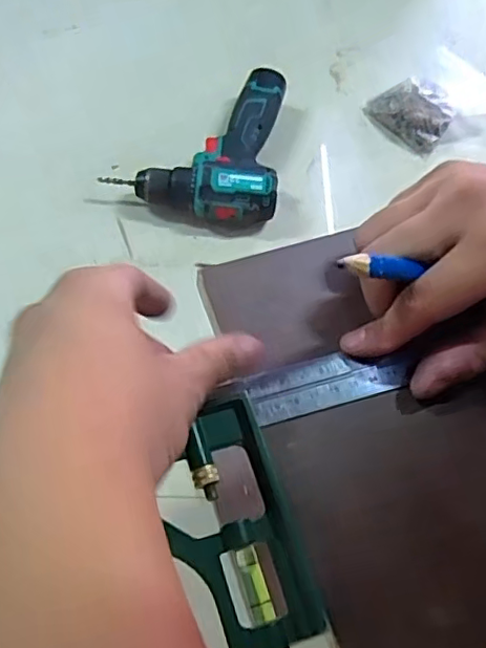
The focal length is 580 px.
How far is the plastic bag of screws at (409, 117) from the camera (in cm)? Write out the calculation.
Opposite edges: (368, 100), (433, 150)
Real span ≈ 10.1 cm
Apparent span = √((433 - 368)² + (150 - 100)²) = 82 px
Depth = focal length · real span / apparent span = 580 · 10.1 / 82 = 71.4 cm
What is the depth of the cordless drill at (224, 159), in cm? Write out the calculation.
Opposite edges: (108, 184), (273, 69)
Real span ≈ 23.4 cm
Apparent span = √((273 - 108)² + (184 - 69)²) = 201 px
Depth = focal length · real span / apparent span = 580 · 23.4 / 201 = 67.5 cm
